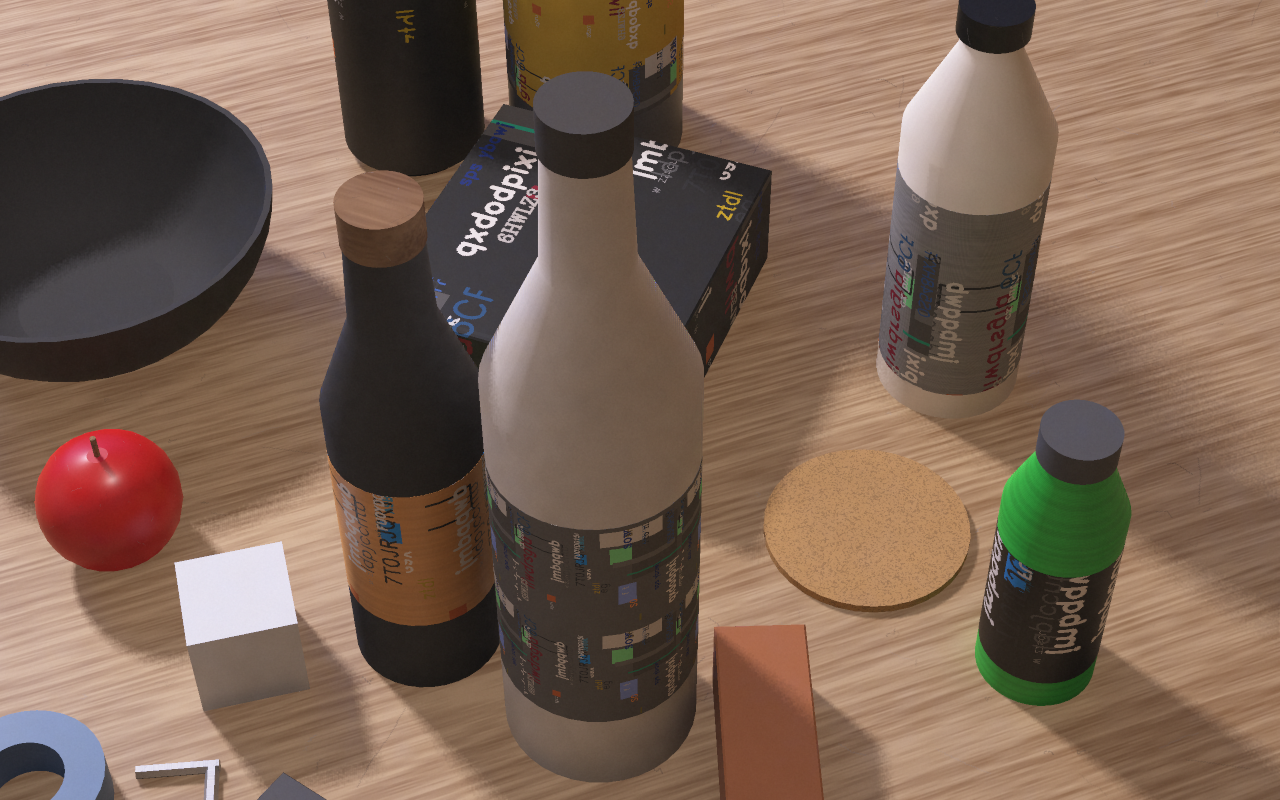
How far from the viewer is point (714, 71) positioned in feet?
3.74

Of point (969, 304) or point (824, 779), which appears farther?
point (969, 304)

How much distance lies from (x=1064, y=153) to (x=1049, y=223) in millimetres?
55

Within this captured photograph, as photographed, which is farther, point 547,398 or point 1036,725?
point 1036,725

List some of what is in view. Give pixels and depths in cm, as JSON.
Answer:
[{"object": "bottle", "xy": [406, 449], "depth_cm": 76.2}, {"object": "bowl", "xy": [121, 224], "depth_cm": 104.6}]

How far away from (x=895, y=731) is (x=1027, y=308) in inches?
8.11

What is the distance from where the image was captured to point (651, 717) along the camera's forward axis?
31.88 inches

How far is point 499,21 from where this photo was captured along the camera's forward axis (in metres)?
1.17

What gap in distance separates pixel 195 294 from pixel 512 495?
0.856ft

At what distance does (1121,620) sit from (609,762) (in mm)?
224

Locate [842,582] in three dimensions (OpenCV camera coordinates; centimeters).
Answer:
(8.4, 7.6, 89.4)

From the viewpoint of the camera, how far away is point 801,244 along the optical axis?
104.5 centimetres

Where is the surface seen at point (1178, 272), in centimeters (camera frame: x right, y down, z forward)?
(25.7, -6.1, 103.0)

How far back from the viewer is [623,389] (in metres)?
0.69

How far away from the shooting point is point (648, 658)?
78.2cm

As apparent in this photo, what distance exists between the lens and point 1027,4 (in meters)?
0.84

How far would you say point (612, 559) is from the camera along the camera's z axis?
73.5 centimetres

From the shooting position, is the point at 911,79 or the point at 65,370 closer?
the point at 65,370
